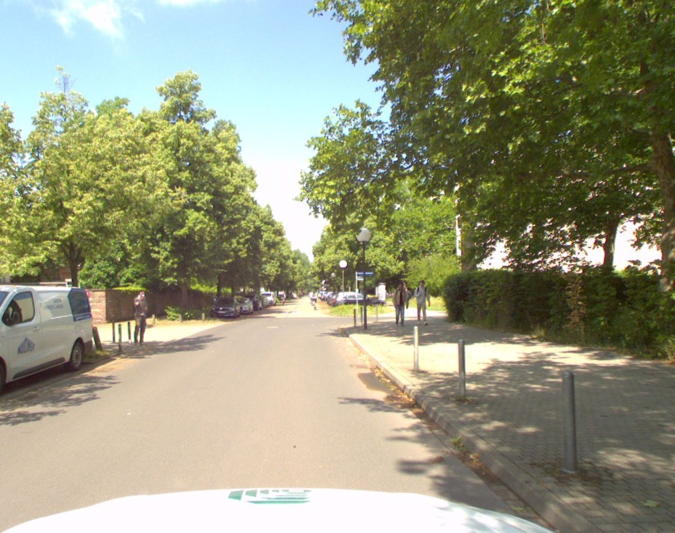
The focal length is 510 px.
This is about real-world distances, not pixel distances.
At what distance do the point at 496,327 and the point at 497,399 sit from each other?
11.8 metres

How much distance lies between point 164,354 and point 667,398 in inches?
435

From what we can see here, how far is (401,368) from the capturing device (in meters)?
9.83

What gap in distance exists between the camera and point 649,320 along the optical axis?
1200cm

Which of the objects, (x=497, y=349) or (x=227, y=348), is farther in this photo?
(x=227, y=348)

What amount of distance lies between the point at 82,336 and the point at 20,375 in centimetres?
280

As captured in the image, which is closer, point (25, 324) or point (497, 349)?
point (25, 324)

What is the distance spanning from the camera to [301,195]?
1604 centimetres

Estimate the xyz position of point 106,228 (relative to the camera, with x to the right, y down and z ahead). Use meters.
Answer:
(-6.65, -1.09, 13.88)

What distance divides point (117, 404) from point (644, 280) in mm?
11019

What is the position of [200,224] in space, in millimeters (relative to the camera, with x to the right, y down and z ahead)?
(-7716, -2301, 27564)

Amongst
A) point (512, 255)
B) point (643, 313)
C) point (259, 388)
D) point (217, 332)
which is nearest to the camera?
point (259, 388)

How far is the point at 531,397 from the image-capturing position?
7051mm

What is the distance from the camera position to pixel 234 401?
7.19m

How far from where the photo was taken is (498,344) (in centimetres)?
1330

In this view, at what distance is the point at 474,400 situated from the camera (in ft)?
22.4

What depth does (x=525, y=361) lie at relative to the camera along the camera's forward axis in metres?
10.3

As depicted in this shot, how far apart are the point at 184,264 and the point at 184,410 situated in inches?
966

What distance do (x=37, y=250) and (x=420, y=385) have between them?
335 inches

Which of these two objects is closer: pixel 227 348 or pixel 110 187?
pixel 110 187

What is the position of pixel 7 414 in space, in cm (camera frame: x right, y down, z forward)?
(-467, 206, 652)

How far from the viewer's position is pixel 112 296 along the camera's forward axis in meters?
28.4

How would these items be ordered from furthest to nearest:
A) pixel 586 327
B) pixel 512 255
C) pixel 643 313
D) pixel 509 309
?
pixel 512 255 > pixel 509 309 > pixel 586 327 > pixel 643 313
